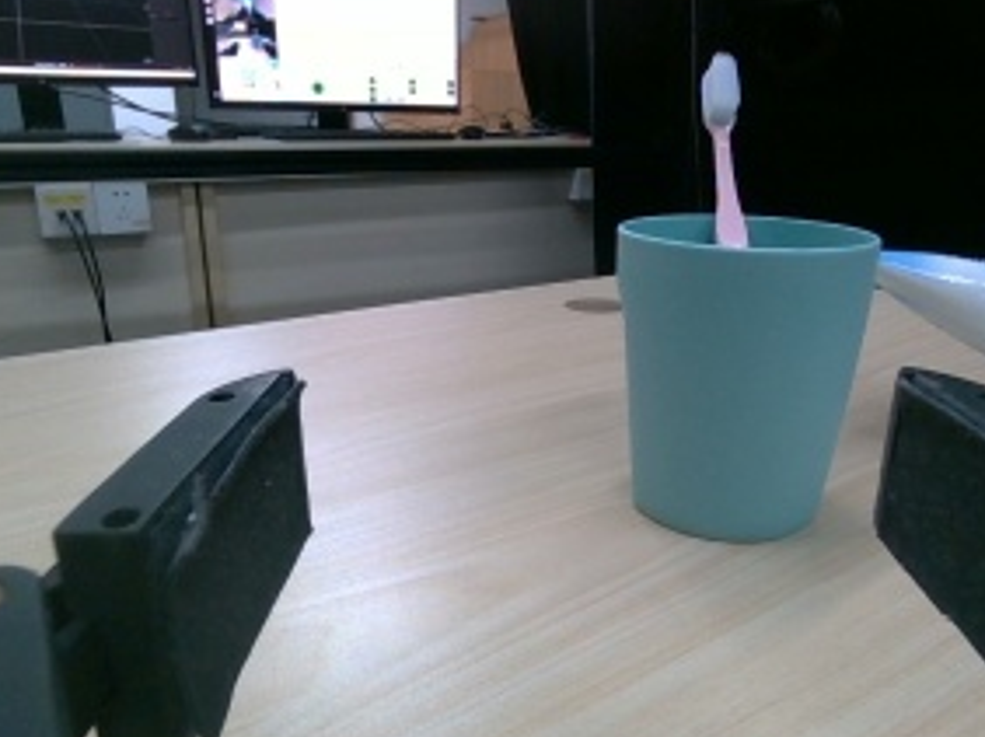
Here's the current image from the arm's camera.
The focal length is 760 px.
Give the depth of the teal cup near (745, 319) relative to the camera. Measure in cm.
Around 22.6 centimeters.
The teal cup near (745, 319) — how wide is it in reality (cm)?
The teal cup near (745, 319): about 7.0 centimeters.
